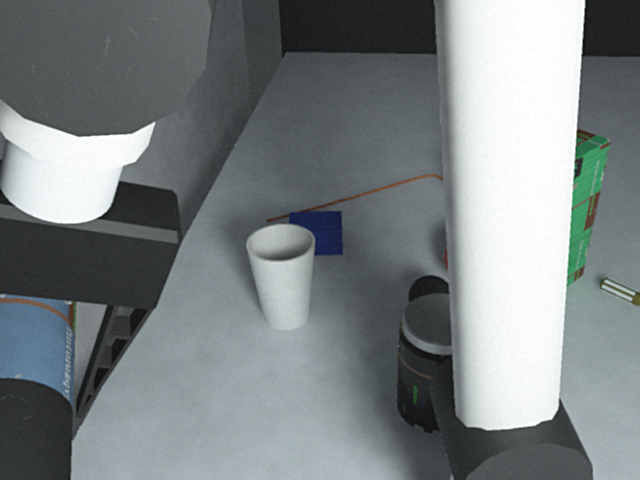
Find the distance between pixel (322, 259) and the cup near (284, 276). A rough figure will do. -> Estimated: 191 mm.
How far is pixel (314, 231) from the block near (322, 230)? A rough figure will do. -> About 11 mm, straight-line.
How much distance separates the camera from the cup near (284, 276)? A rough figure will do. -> 843 mm or so.
